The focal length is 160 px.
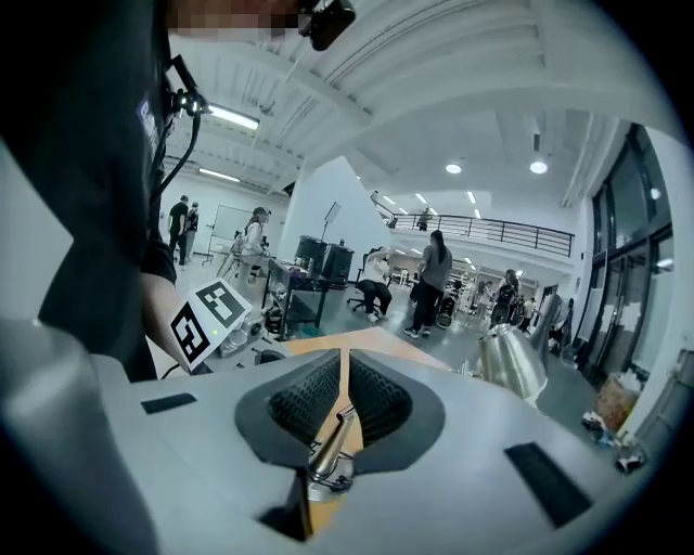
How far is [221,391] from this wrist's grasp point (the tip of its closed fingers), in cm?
7.3

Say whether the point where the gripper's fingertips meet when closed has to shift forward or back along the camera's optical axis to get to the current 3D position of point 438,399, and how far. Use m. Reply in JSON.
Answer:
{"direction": "back", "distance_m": 0.061}

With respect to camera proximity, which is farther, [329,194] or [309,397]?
[329,194]

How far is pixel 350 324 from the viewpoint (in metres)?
2.381

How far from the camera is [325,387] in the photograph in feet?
0.270

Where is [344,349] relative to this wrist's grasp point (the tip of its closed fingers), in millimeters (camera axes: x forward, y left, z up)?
(656, -9, -332)

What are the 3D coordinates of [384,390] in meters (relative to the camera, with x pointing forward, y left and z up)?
(0.067, -0.019, -0.057)

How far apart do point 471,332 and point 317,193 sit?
4.442m

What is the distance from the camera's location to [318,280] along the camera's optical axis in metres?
1.793

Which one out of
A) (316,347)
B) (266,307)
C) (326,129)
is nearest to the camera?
(316,347)

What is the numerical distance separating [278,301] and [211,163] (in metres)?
3.664

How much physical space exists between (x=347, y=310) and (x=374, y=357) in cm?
288.7

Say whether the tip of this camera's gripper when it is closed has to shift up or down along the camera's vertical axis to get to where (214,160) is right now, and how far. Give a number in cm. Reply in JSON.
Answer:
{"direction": "up", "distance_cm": 259.5}

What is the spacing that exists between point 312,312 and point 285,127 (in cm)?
263.7

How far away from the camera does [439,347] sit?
2.170 m

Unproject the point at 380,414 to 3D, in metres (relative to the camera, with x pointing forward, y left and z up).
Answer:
(0.066, -0.018, -0.073)

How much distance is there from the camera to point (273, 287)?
7.593 feet

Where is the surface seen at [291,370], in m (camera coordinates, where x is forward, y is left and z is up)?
(0.072, 0.026, -0.049)

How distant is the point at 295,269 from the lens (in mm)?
1764

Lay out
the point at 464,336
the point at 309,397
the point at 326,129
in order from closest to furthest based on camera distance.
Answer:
1. the point at 309,397
2. the point at 326,129
3. the point at 464,336

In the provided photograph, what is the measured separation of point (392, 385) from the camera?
0.208 ft

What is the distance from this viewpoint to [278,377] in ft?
0.206

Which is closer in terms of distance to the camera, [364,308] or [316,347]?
[316,347]

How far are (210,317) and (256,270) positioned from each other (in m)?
3.882

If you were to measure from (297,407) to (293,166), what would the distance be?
3.415m

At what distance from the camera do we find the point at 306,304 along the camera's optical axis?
2376 mm
